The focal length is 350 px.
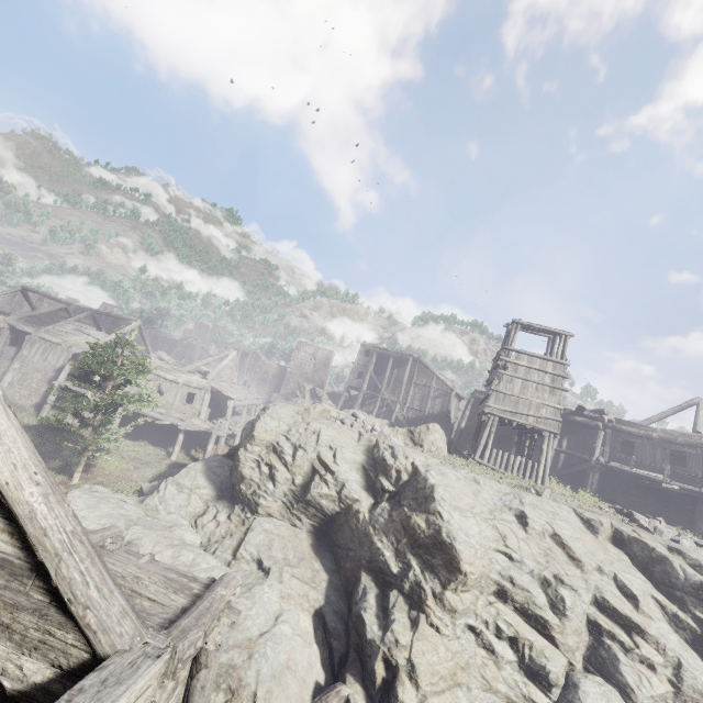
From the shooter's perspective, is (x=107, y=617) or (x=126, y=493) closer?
(x=107, y=617)

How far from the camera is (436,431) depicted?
18.2m

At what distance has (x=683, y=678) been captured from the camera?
30.3 feet

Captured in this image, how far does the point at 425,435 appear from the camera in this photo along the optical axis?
18.0 meters

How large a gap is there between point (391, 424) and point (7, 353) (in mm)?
31261

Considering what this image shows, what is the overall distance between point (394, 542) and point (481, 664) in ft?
11.0

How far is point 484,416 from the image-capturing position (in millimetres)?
19062

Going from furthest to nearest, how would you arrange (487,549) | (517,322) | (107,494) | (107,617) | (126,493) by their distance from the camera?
1. (517,322)
2. (126,493)
3. (107,494)
4. (487,549)
5. (107,617)

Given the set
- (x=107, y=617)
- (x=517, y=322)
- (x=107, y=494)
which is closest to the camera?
(x=107, y=617)

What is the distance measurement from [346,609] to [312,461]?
473 cm

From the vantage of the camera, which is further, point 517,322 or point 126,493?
point 517,322

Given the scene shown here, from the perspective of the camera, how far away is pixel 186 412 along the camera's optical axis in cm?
2731

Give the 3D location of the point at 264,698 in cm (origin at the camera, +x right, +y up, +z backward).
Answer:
(-189, -750, -761)

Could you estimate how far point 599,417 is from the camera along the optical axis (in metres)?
22.2

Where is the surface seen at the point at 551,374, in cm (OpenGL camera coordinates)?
(1076, -121, -1886)

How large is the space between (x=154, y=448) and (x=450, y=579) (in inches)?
930

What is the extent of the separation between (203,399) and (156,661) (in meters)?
26.0

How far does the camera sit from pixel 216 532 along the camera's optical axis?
12797mm

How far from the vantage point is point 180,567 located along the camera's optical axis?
10781 mm

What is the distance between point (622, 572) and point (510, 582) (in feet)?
13.5

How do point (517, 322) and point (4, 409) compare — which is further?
point (517, 322)

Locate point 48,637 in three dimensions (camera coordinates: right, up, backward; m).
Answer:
(-2.96, -2.80, -3.44)

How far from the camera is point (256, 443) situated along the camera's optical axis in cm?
1415
